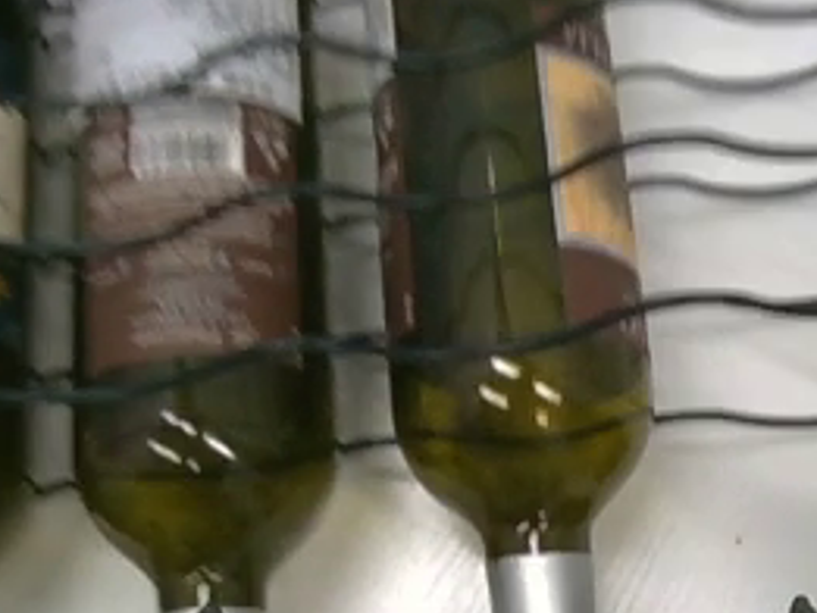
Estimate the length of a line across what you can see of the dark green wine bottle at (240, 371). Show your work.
Physical span ≈ 6.5 cm
Edge pixels: (85, 373), (329, 371)
Span in pixels = √((329 - 85)² + (373 - 371)²) = 244 px
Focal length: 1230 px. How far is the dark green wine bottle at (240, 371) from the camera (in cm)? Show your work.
Depth = focal length × physical span / span in pixels = 1230 × 6.5 / 244 = 32.8 cm
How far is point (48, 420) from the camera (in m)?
0.379
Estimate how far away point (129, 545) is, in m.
0.335
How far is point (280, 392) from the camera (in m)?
0.334
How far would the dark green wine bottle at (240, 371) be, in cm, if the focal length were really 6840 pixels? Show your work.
Depth = focal length × physical span / span in pixels = 6840 × 6.5 / 244 = 182.2 cm
